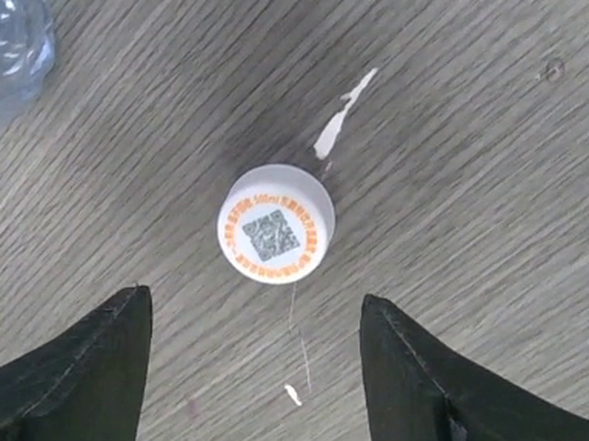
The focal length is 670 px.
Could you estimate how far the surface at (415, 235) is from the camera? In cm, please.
Approximately 17.9 cm.
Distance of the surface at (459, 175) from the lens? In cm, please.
Approximately 17.1 cm.
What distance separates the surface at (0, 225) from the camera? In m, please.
Approximately 0.199 m.
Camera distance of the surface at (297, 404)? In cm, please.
Approximately 20.7 cm.
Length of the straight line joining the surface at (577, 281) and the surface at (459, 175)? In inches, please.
Approximately 1.7 in.
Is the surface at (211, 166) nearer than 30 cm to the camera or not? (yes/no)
Yes.
